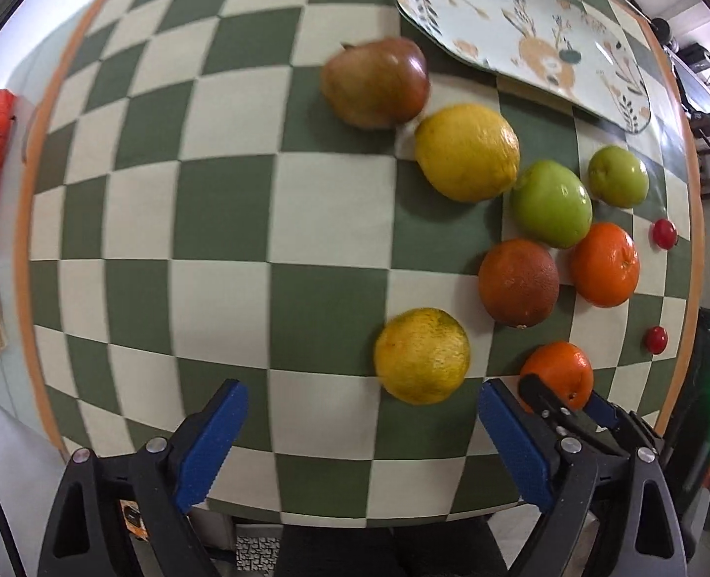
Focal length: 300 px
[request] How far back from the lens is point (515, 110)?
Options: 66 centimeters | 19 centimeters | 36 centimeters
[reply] 19 centimeters
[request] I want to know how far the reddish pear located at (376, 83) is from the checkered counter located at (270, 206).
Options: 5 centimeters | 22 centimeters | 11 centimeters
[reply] 11 centimeters
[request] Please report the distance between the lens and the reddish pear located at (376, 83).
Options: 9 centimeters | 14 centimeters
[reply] 14 centimeters
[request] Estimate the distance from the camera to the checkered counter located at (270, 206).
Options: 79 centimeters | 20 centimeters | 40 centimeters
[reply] 20 centimeters
